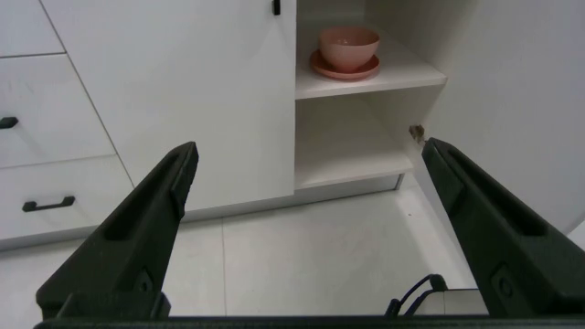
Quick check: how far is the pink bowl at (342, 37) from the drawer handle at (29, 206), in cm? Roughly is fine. 82 centimeters.
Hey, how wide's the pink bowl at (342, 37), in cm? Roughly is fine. 12 centimeters.
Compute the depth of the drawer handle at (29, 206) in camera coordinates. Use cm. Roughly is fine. 67 centimeters.
